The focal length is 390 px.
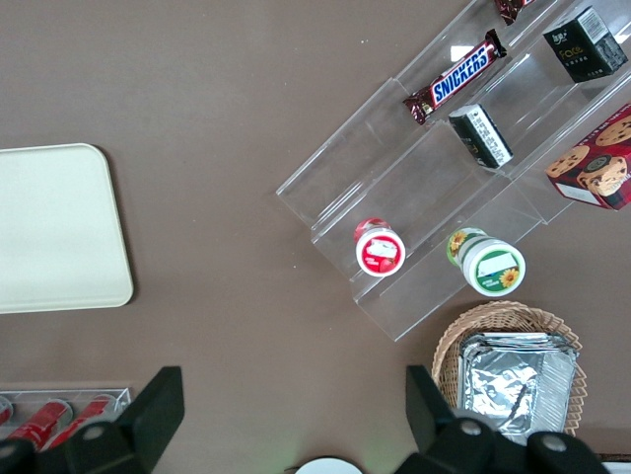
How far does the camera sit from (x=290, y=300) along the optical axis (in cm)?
63.4

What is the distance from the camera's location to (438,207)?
1.924 ft

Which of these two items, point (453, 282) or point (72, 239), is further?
point (72, 239)

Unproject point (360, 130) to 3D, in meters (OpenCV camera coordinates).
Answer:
(0.056, -0.148, 0.562)

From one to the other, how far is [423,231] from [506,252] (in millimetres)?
243

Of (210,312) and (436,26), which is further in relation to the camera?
(210,312)

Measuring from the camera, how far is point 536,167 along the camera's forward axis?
18.65 inches

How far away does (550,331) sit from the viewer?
0.593 metres

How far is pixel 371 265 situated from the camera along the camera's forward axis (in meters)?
0.393

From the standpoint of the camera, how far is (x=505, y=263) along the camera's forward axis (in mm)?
353

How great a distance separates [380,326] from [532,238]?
268 mm

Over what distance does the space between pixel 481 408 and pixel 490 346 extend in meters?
0.097

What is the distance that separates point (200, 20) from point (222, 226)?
28.9 centimetres

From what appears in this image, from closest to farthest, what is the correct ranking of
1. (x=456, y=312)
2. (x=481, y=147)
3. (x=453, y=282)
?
1. (x=481, y=147)
2. (x=453, y=282)
3. (x=456, y=312)

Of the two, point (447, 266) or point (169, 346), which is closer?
point (447, 266)

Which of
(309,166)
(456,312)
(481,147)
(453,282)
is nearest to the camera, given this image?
(481,147)

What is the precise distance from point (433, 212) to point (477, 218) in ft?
0.299

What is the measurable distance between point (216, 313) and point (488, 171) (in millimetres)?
475

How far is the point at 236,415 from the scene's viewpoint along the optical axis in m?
0.691

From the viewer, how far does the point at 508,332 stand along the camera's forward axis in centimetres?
60.7

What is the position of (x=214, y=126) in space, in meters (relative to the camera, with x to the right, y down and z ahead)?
(-0.156, -0.156, 0.572)

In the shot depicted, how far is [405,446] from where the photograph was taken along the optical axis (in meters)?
0.696

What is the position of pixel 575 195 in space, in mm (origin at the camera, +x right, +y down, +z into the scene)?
(261, -40, 405)
